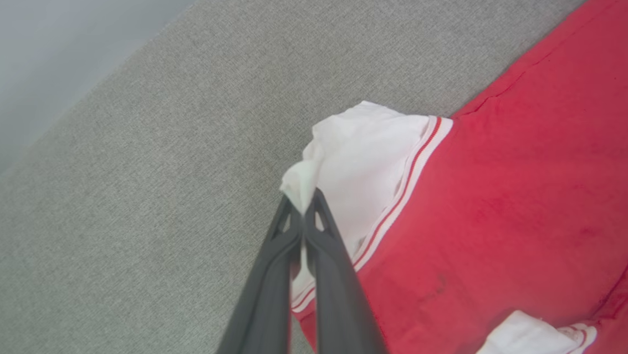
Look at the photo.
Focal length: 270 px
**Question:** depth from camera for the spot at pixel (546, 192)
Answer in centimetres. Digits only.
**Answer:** 19.8

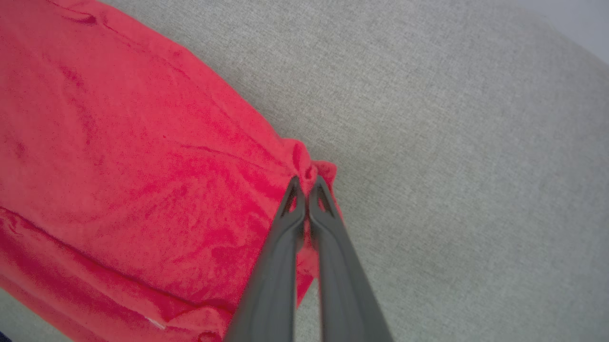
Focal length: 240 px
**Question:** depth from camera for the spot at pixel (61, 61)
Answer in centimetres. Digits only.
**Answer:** 16.6

